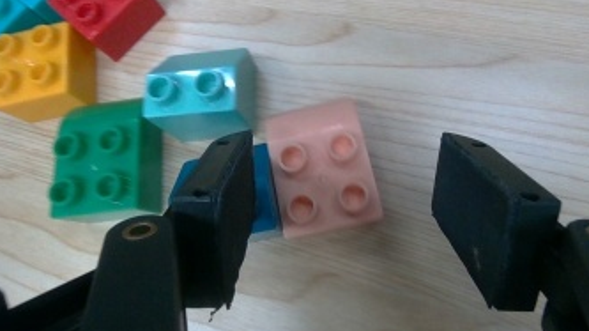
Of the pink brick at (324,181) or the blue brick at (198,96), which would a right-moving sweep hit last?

The pink brick

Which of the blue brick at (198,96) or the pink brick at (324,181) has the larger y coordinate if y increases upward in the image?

The blue brick

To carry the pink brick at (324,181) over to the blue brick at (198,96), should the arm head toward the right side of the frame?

No

